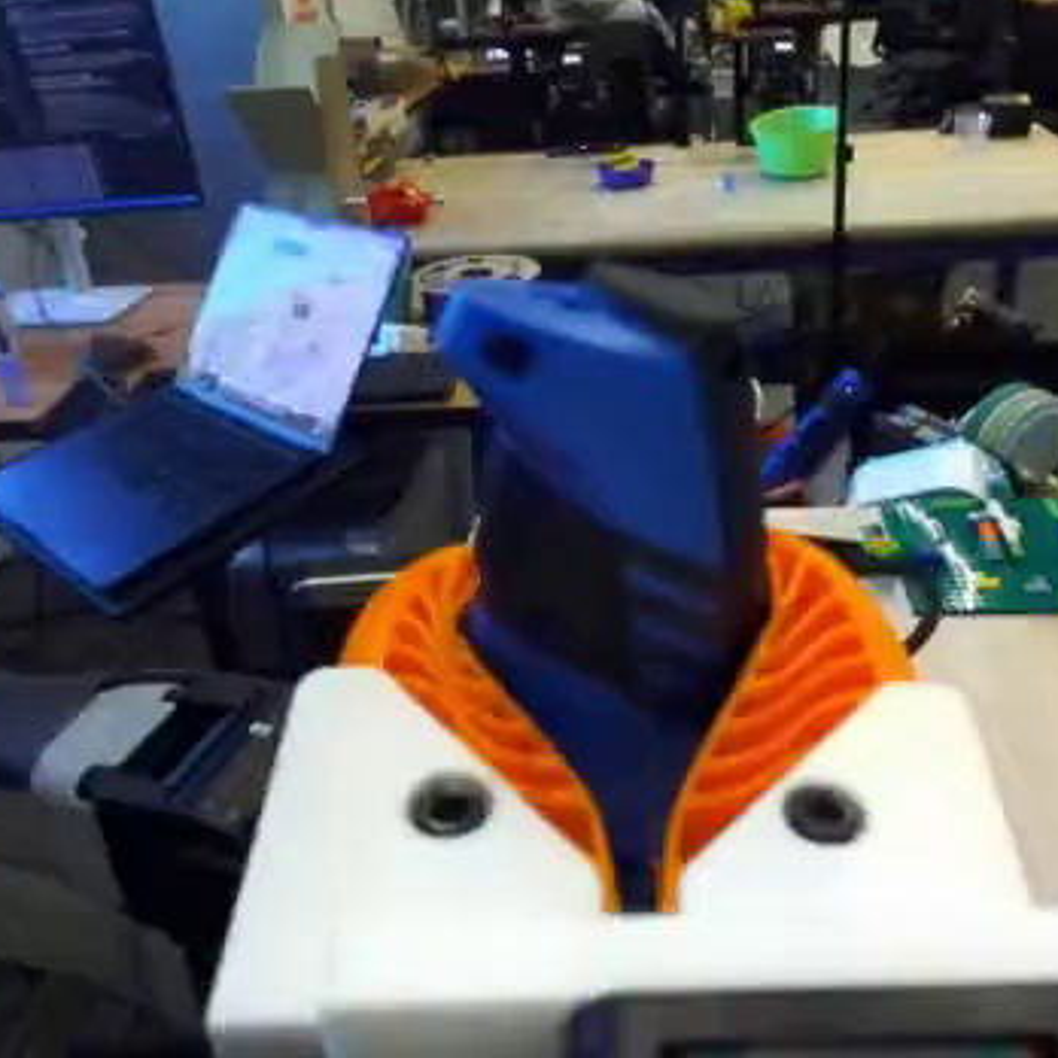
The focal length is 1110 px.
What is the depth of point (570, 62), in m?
2.933
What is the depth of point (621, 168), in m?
2.520
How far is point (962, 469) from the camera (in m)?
0.970
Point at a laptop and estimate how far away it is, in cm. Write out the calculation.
Pixel: (135, 494)
Opposite edges: (59, 570), (387, 232)
Size in pixels = √((387 − 59)² + (570 − 232)²) = 471 px
Actual size ≈ 41.9 cm
Distance = focal length × actual size / size in pixels = 1110 × 41.9 / 471 = 98.7 cm
